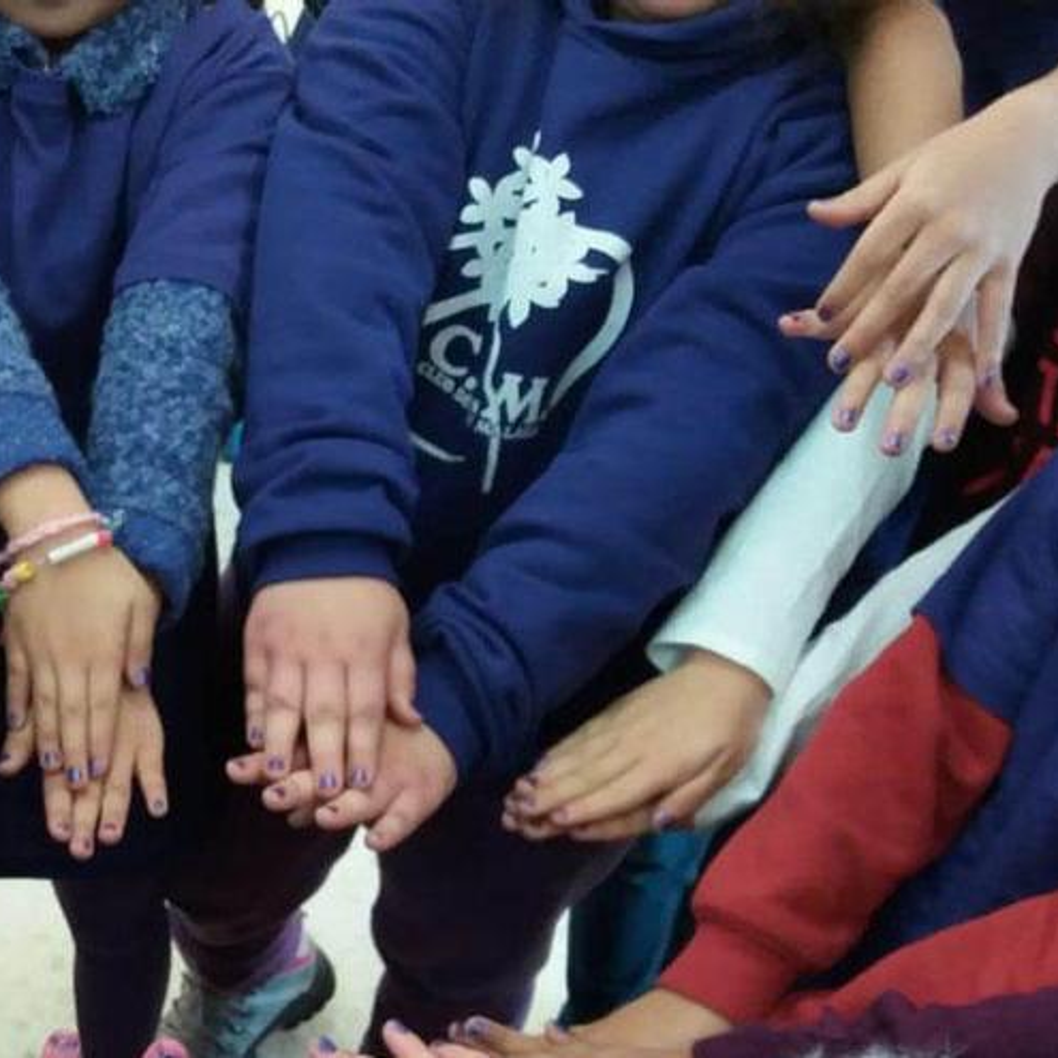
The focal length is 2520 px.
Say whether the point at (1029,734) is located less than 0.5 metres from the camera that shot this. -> no
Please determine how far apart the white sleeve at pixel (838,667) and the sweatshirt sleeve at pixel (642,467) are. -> 0.14 metres
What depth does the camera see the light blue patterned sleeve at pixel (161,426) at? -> 1.23 metres
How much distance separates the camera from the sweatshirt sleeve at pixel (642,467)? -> 1.18 metres
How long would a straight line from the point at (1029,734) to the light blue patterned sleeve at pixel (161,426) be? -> 0.43 metres
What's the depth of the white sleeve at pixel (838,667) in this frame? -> 1.22 metres
